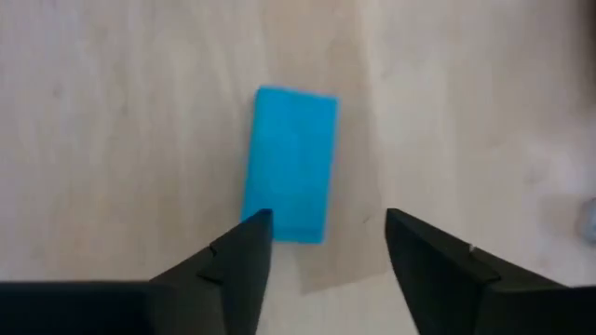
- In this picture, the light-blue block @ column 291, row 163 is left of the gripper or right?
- Left.
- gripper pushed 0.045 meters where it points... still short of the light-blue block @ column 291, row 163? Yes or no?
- No.
